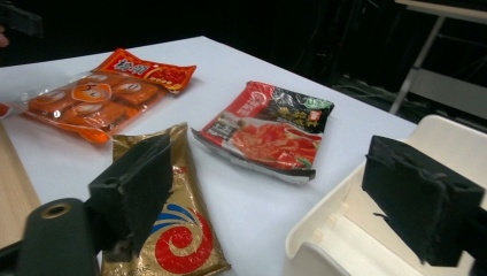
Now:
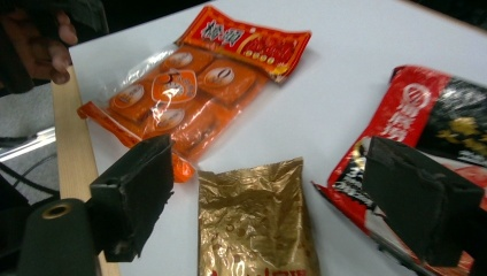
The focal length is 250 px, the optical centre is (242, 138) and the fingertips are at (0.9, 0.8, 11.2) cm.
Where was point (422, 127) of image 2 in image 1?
[259, 110]
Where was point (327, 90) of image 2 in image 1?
[208, 99]
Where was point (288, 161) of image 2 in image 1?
[177, 125]
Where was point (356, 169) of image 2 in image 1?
[218, 124]
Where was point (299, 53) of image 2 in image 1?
[188, 77]
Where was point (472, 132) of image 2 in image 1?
[287, 113]
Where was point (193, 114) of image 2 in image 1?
[108, 107]
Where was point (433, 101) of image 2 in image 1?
[268, 100]
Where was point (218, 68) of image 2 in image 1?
[129, 83]
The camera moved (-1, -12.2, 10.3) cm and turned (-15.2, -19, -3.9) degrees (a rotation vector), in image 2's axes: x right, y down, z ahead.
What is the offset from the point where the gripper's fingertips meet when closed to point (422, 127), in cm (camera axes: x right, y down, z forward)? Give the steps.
Match in image 1: (259, 110)
Lens distortion: small
With the camera's turn undone = (259, 110) rotated by (15.2, 19, 3.9) degrees = (357, 37)
Parallax in y = 37 - 127 = -90 px
Pixels from centre = 37 - 138 = -101 px
Depth = (focal length * move down - pixels from centre * move ahead) / parallax = (250 * (-12.2) - (-101) * 10.3) / (-90) = (-3050 - (-1040.3)) / (-90) = -2009.7 / (-90) = 22.3 cm
Right of the camera = (x - centre x) * depth / focal length = (422 - 242) * 22.3 / 250 = 16.1 cm
Down from the camera = (y - centre y) * depth / focal length = (127 - 138) * 22.3 / 250 = -1.0 cm
From the fingertips = (right, down, depth) - fingertips = (16.1, -1.0, 22.3) - (0.9, 0.8, 11.2) = (15.2, -1.8, 11.1) cm
If I closed now, would that point be between the fingertips? no
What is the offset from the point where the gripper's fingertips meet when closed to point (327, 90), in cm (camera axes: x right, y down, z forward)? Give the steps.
Match in image 1: (208, 99)
Lens distortion: small
With the camera's turn undone = (208, 99) rotated by (15.2, 19, 3.9) degrees = (298, 25)
Parallax in y = 25 - 90 = -65 px
Pixels from centre = 25 - 138 = -113 px
Depth = (focal length * move down - pixels from centre * move ahead) / parallax = (250 * (-12.2) - (-113) * 10.3) / (-65) = (-3050 - (-1163.9)) / (-65) = -1886.1 / (-65) = 29.0 cm
Right of the camera = (x - centre x) * depth / focal length = (327 - 242) * 29.0 / 250 = 9.9 cm
Down from the camera = (y - centre y) * depth / focal length = (90 - 138) * 29.0 / 250 = -5.6 cm
From the fingertips = (right, down, depth) - fingertips = (9.9, -5.6, 29.0) - (0.9, 0.8, 11.2) = (9.0, -6.4, 17.8) cm
If I closed now, would that point be between the fingertips? no
